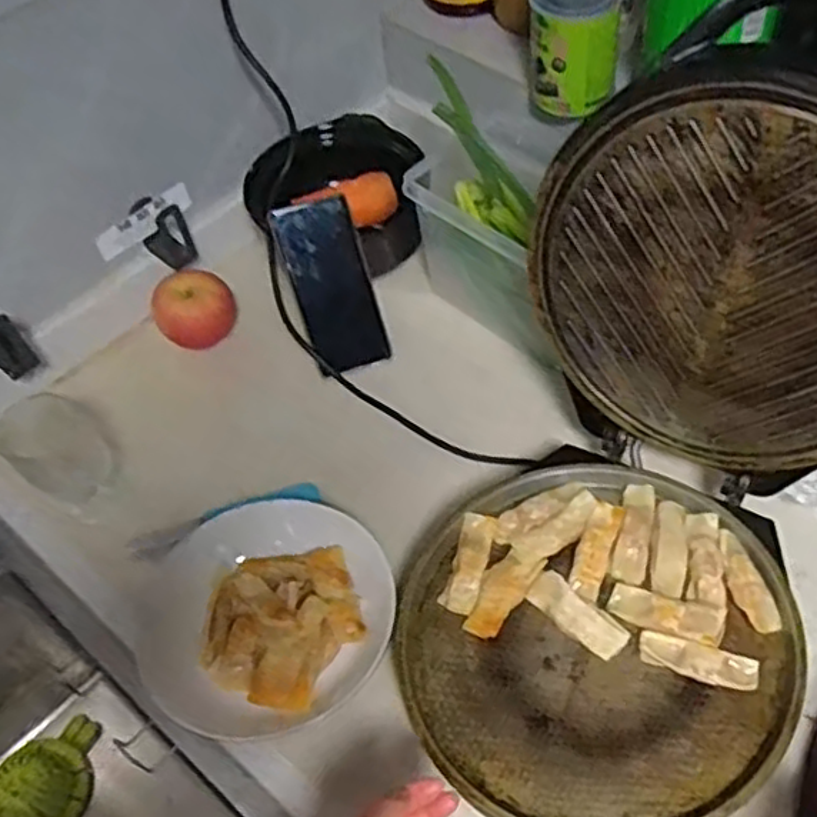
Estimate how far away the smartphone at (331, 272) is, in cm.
82.8
